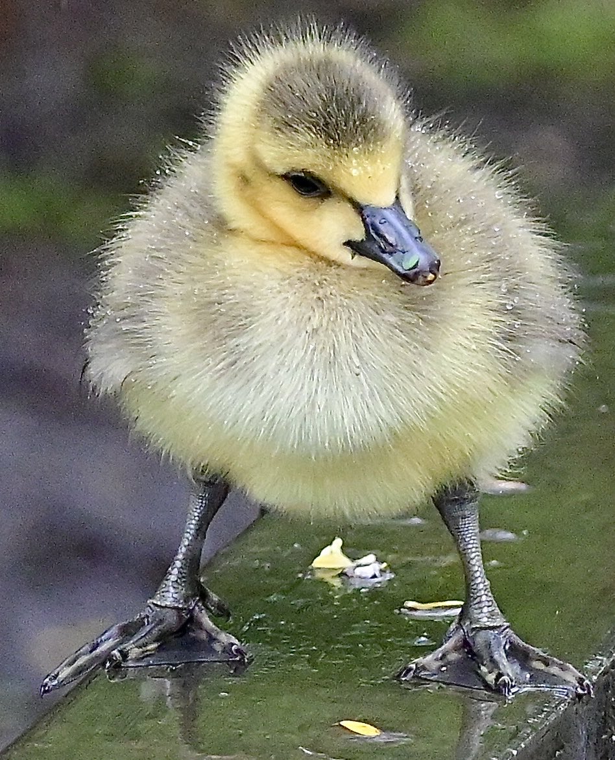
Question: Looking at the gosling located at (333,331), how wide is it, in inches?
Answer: Looks like 4.4 inches.

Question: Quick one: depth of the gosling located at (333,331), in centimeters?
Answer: Estimated at 49.0 centimeters.

